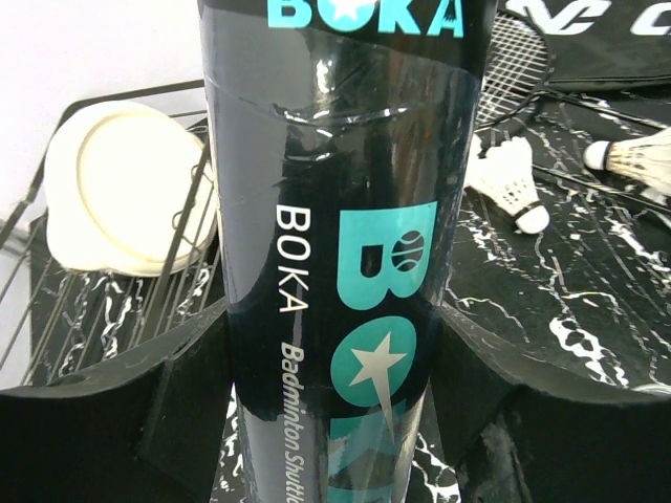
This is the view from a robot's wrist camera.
**Question:** What's the 3D distance the spot at (444, 425) to the spot at (263, 337)? No need to be exact. Answer in a sentence.
**Answer:** The 3D distance between the spot at (444, 425) and the spot at (263, 337) comes to 6 centimetres.

**Question:** Given the spot at (250, 236) and the spot at (622, 252), return the one farther from the camera. Answer in a sentence.
**Answer:** Comparing the spot at (622, 252) and the spot at (250, 236), the more distant object is the spot at (622, 252).

**Question:** Note to self: check how much farther the spot at (521, 219) is from the camera than the spot at (263, 337). No need to be exact. Answer in a sentence.
**Answer:** From the viewpoint, the spot at (521, 219) is farther than the spot at (263, 337) by approximately 28 centimetres.

**Question:** whats closer to the camera the spot at (267, 81) or the spot at (444, 425)
Answer in a sentence.
**Answer:** Comparing the spot at (267, 81) and the spot at (444, 425), the smaller distance from the camera belongs to the spot at (267, 81).

**Question:** The spot at (210, 455) — depth? No need to be exact. Answer in a sentence.
**Answer:** In this image, the depth of the spot at (210, 455) is roughly 11 centimetres.

**Question:** how far away is the spot at (521, 219) from the spot at (250, 236)
No need to be exact. Answer in a sentence.
**Answer:** The estimated distance from the spot at (521, 219) to the spot at (250, 236) is 35 centimetres.

**Question:** Based on this photo, what's the distance between the spot at (267, 81) and the spot at (210, 455)? No need to be exact. Answer in a sentence.
**Answer:** The estimated distance from the spot at (210, 455) to the spot at (267, 81) is 9 centimetres.

